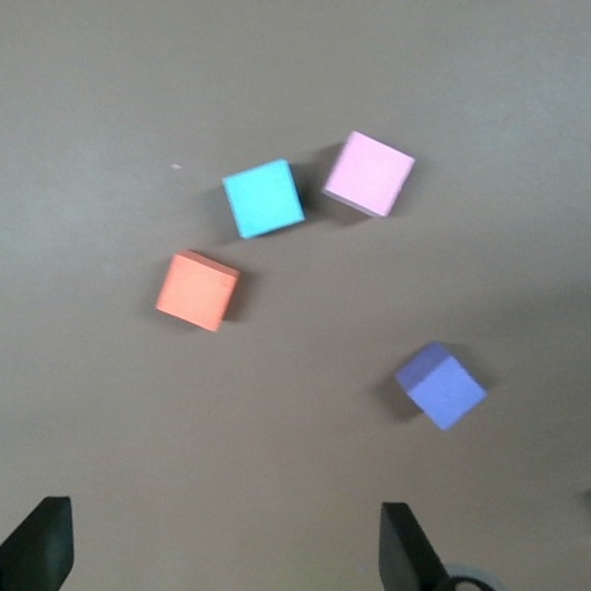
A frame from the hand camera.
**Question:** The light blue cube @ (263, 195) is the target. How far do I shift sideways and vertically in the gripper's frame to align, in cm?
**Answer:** 1.3 to the right, 16.1 up

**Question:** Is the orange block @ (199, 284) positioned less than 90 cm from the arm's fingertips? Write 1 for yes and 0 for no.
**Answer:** 1

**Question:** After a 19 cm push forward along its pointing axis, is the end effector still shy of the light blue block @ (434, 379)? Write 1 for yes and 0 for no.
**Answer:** 1

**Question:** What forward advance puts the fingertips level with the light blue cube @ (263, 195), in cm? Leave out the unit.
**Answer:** 35.2

